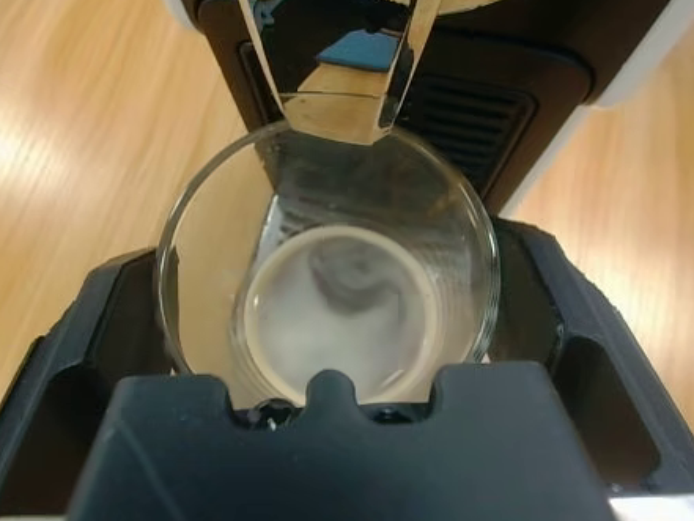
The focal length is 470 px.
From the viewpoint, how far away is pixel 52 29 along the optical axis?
26.0 centimetres

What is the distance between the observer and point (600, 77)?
3.63 inches

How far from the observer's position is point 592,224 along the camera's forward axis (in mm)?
211

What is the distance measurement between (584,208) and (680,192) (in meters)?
0.044

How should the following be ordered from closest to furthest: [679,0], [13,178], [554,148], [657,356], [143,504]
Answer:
[143,504]
[679,0]
[554,148]
[657,356]
[13,178]

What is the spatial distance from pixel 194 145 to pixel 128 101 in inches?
1.83

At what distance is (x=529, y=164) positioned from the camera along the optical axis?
0.123 meters

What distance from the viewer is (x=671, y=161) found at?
0.219m

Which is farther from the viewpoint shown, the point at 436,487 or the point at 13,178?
the point at 13,178

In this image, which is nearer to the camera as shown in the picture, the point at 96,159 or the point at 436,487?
the point at 436,487

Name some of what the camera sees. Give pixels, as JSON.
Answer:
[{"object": "clear glass tumbler", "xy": [291, 205]}]

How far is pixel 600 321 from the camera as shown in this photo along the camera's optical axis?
0.083 m

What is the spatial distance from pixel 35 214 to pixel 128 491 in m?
0.225

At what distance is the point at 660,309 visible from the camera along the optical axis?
198mm

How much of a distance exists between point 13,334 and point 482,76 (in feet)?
0.720

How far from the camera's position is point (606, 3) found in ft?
0.256

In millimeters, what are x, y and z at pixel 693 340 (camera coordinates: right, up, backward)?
(142, -33, -194)

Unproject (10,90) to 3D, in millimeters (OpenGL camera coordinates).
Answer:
(-181, 92, -248)
